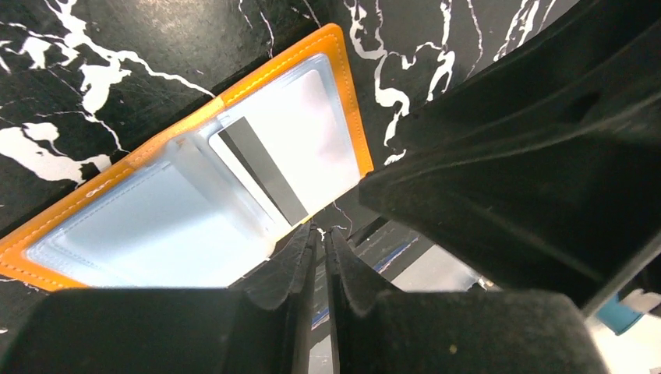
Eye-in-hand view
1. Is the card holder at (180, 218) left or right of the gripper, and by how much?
The lateral move that lines the hand up with the card holder at (180, 218) is 2.4 in to the left.
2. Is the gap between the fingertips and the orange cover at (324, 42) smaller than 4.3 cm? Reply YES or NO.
NO.
